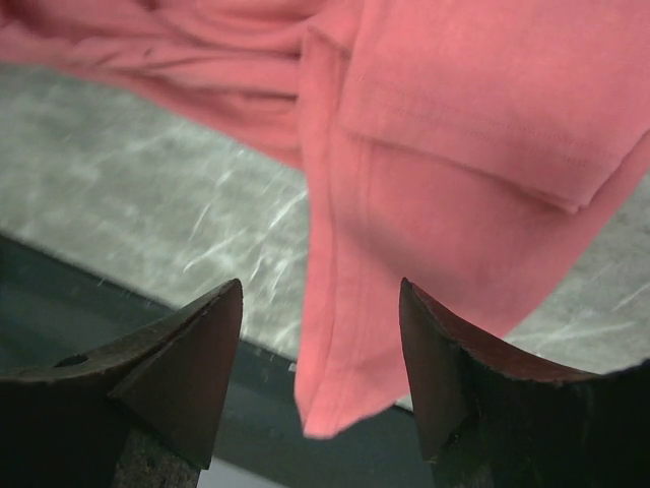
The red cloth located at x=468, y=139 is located 9.0 cm from the end effector's fingertips.
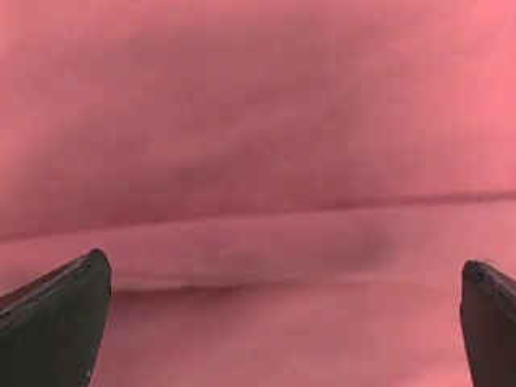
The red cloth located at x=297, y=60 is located 8.1 cm from the end effector's fingertips.
